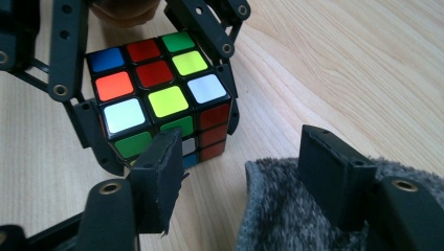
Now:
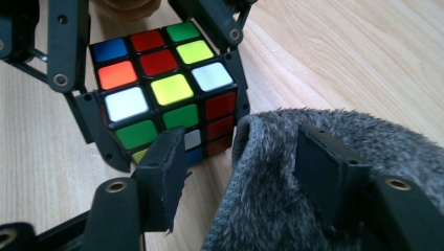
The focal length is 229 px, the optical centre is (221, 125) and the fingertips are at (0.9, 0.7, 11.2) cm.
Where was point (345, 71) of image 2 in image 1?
[364, 106]
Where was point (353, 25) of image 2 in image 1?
[369, 56]
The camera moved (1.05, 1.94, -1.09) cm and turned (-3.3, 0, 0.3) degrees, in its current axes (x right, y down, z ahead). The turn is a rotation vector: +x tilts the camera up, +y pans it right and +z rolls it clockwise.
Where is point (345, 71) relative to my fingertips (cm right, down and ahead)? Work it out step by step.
Same point in image 1: (364, 106)
Lens distortion: small
Without the rotation = (364, 106) rotated by (3.3, 0, -0.3) degrees = (365, 92)
Parallax in y = 92 - 71 = 21 px
Pixels from centre = 92 - 125 = -33 px
Depth = (focal length * move down - pixels from centre * move ahead) / parallax = (229 * 1.94 - (-33) * (-1.09)) / 21 = (444.26 - 35.97) / 21 = 408.29 / 21 = 19.4 cm
Right of the camera = (x - centre x) * depth / focal length = (345 - 221) * 19.4 / 229 = 10.5 cm
Down from the camera = (y - centre y) * depth / focal length = (71 - 125) * 19.4 / 229 = -4.6 cm
From the fingertips = (right, down, depth) - fingertips = (10.5, -4.6, 19.4) - (0.9, 0.7, 11.2) = (9.6, -5.3, 8.2) cm
Is that point where the fingertips would close? no
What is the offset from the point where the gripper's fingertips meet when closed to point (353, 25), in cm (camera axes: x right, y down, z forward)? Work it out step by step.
Same point in image 1: (369, 56)
Lens distortion: small
Without the rotation = (369, 56) rotated by (3.3, 0, -0.3) degrees = (371, 41)
Parallax in x = 371 - 353 = 18 px
Pixels from centre = 371 - 221 = 150 px
Depth = (focal length * move right - pixels from centre * move ahead) / parallax = (229 * 1.05 - 150 * (-1.09)) / 18 = (240.45 - (-163.5)) / 18 = 403.95 / 18 = 22.4 cm
Right of the camera: about 13.1 cm
Down from the camera: about -9.9 cm
From the fingertips = (right, down, depth) - fingertips = (13.1, -9.9, 22.4) - (0.9, 0.7, 11.2) = (12.2, -10.6, 11.2) cm
Is that point where the fingertips would close? no
